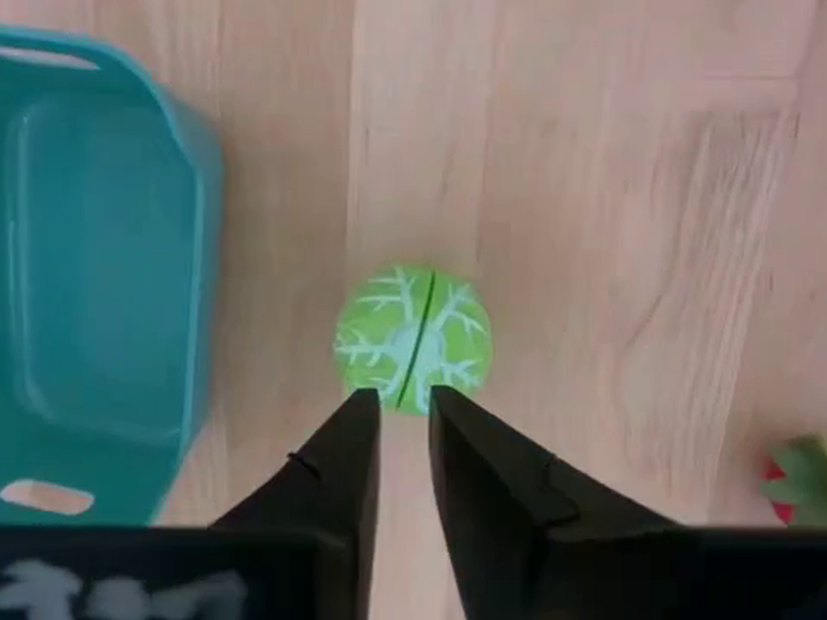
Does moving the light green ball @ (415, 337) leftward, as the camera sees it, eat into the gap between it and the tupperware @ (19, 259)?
Yes
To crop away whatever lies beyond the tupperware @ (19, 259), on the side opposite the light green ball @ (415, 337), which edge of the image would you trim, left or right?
Left
